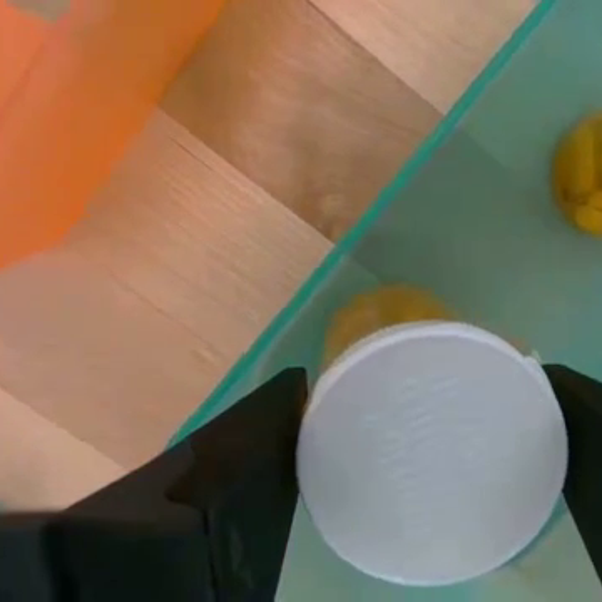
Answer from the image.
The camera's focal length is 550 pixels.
* **gap fingertips the white-capped amber medicine bottle at (432, 450) (millimetres):** 30
